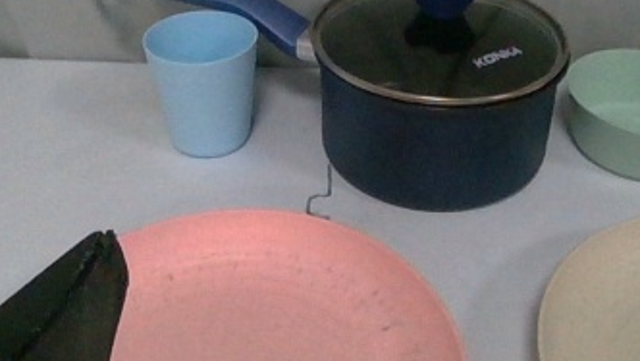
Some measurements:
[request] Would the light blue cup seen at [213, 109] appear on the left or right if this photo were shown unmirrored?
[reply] Left
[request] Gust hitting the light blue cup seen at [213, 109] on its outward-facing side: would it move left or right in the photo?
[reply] Right
